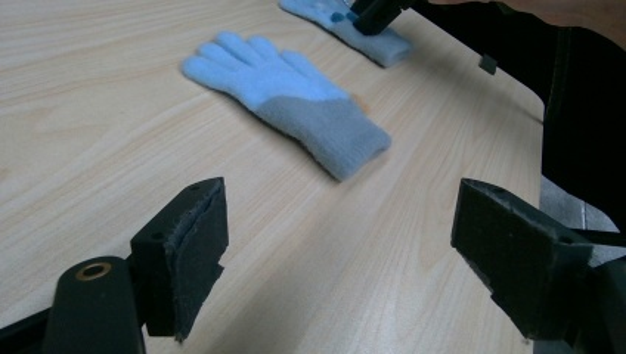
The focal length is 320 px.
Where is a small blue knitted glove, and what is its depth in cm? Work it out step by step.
Position in the image: (272, 80)
Opposite edges: (211, 43), (376, 155)
Apparent span = sqrt((376 - 211)**2 + (155 - 43)**2) = 199 px
Actual span ~ 13.0 cm
Distance = focal length * actual span / apparent span = 320 * 13.0 / 199 = 20.9 cm
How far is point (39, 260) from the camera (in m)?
0.111
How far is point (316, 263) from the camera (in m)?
0.149
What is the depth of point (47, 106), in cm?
14.7
